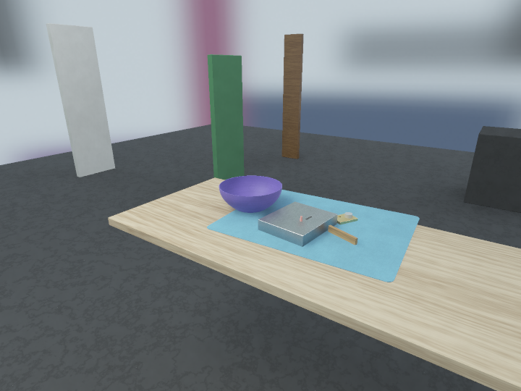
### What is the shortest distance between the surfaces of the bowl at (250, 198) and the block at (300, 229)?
approx. 4.0 cm

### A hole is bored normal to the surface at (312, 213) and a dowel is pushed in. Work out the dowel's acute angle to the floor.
approx. 89 degrees

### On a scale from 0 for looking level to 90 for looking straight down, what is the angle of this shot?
approx. 21 degrees

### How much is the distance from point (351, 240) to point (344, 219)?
approx. 13.4 cm

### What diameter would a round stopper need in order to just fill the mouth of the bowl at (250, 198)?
approx. 21.0 cm

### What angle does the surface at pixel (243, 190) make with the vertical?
approx. 40 degrees

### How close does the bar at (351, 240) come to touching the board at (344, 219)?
approx. 5.6 cm

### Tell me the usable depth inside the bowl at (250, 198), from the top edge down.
approx. 7.2 cm

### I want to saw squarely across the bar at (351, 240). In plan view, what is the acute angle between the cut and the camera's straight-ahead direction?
approx. 54 degrees

